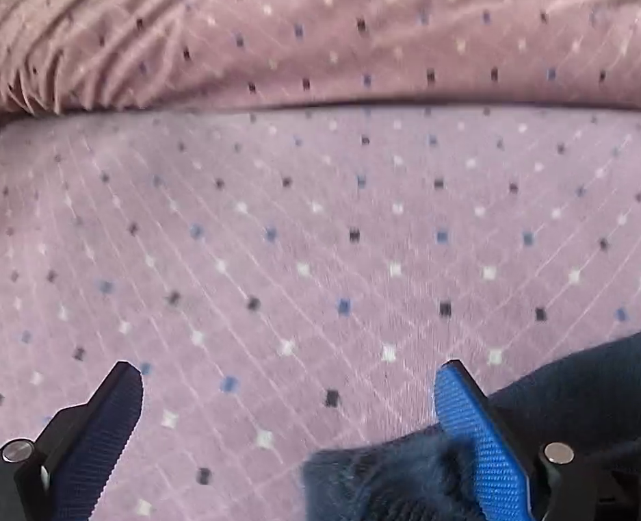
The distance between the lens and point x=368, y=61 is 31.8 cm.
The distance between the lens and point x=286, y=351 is 21.3 cm.
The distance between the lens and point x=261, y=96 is 36.0 cm.
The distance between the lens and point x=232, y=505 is 16.5 cm.
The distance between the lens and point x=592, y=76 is 28.5 cm.
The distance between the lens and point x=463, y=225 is 24.7 cm.
